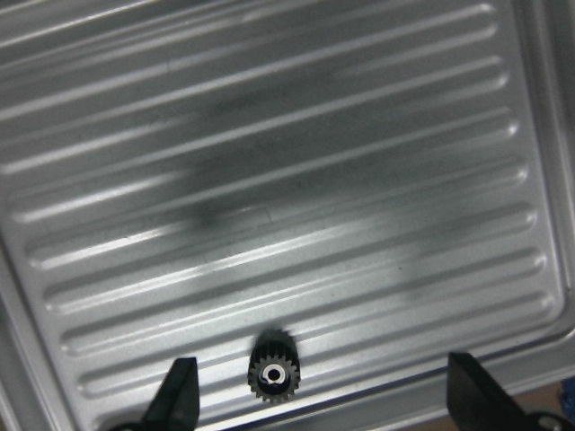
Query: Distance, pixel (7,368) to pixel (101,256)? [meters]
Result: 0.063 meters.
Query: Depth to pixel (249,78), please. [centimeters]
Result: 16.1 centimeters.
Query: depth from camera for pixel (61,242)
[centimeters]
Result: 16.6 centimeters.
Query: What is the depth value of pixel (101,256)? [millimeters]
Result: 167 millimeters.
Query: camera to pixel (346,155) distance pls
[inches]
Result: 6.6 inches.
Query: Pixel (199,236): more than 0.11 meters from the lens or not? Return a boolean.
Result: True
